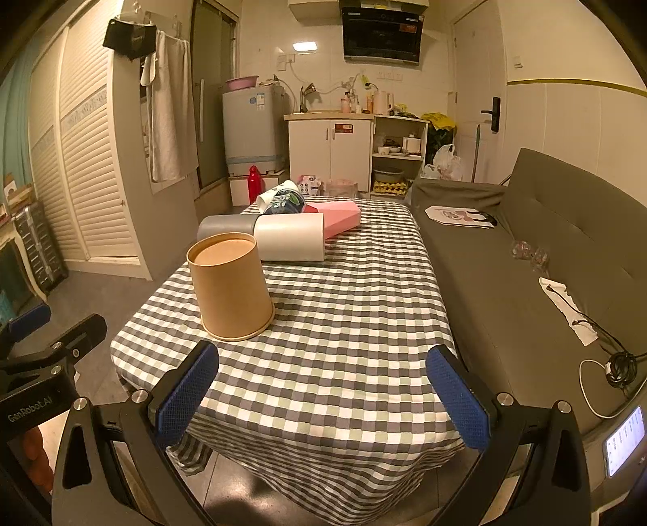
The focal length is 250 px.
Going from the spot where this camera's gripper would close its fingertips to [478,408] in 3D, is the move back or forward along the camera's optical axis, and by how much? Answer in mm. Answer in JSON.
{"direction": "back", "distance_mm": 70}

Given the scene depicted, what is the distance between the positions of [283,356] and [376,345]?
0.304 feet

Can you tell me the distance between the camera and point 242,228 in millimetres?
343

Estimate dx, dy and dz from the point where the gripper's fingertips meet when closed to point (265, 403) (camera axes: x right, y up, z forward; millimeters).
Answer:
(-50, -73, 55)

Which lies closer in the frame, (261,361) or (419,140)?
(261,361)

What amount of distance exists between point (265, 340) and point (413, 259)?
25.9 centimetres

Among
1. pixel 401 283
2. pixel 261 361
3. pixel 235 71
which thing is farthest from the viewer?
pixel 235 71

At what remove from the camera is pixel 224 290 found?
8.50 inches

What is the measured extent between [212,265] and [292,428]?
0.498ft

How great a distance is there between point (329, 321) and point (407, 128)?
227.5 cm

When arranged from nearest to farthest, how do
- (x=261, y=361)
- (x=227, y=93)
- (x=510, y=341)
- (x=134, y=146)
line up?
(x=261, y=361), (x=510, y=341), (x=134, y=146), (x=227, y=93)

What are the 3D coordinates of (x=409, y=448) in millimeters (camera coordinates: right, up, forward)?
(67, -138, 151)

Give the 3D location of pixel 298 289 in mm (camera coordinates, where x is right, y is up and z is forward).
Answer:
(-32, -23, 319)

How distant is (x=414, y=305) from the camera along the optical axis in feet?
0.93

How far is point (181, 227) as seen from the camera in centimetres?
144.8

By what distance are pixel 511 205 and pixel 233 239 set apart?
1.30 m

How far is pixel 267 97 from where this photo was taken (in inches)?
63.70

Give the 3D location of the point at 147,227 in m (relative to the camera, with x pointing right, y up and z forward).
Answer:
(-0.975, 0.244, 1.116)

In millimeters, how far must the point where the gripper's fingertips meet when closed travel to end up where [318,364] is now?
104

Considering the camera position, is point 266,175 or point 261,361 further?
point 266,175

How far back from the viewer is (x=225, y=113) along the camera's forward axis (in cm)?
169.1

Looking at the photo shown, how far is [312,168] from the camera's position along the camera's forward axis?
203.9cm

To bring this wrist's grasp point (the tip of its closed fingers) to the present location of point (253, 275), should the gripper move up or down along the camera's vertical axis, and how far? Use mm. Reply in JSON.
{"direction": "up", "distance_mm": 33}

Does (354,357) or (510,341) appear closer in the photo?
(354,357)

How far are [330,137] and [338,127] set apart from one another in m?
0.11

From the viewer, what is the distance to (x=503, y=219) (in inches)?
40.61

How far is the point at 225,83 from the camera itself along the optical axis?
1.67m
